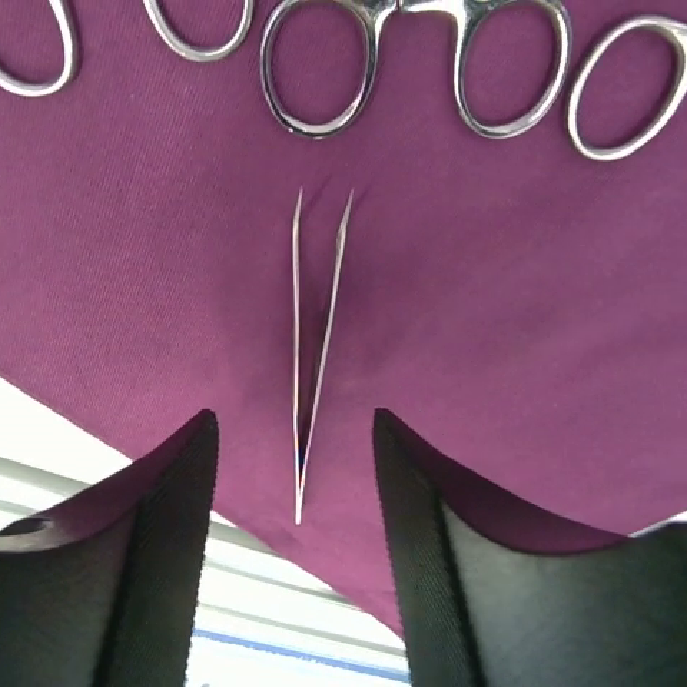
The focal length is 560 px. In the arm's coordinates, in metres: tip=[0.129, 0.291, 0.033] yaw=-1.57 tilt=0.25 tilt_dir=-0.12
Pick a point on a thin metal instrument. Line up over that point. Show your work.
Thin metal instrument: at (302, 415)
Going straight down, the gripper lands at: (293, 381)
Gap right in the image ≈ 0.002 m
Gap up in the image ≈ -0.014 m
Image right, in the arm's axes = (cos(yaw), sin(yaw)) = (cos(-1.57), sin(-1.57)) = (0.001, -1.000)
Image up, in the arm's axes = (-sin(yaw), cos(yaw)) = (1.000, 0.001)
Move = gap right × image right + gap up × image up = 0.002 × (0.001, -1.000) + (-0.014) × (1.000, 0.001) = (-0.014, -0.002) m
Goal = tip + move = (0.129, 0.291) + (-0.014, -0.002) = (0.115, 0.289) m
Distance to move = √((-0.014)² + (-0.002)²) = 0.014 m
Lined up before the move (within 0.02 m)? 0.014 < 0.02, so yes
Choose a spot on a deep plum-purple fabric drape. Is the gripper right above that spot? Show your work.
Deep plum-purple fabric drape: at (551, 308)
Going straight down, the gripper lands at: (293, 381)
Gap right in the image ≈ 0.069 m
Gap up in the image ≈ 0.023 m
Image right, in the arm's axes = (cos(yaw), sin(yaw)) = (cos(-1.57), sin(-1.57)) = (0.001, -1.000)
Image up, in the arm's axes = (-sin(yaw), cos(yaw)) = (1.000, 0.001)
Move = gap right × image right + gap up × image up = 0.069 × (0.001, -1.000) + 0.023 × (1.000, 0.001) = (0.023, -0.069) m
Goal = tip + move = (0.129, 0.291) + (0.023, -0.069) = (0.152, 0.222) m
Distance to move = √(0.023² + (-0.069)²) = 0.073 m
Lined up (within 0.02 m)? 0.073 ≥ 0.02, so no
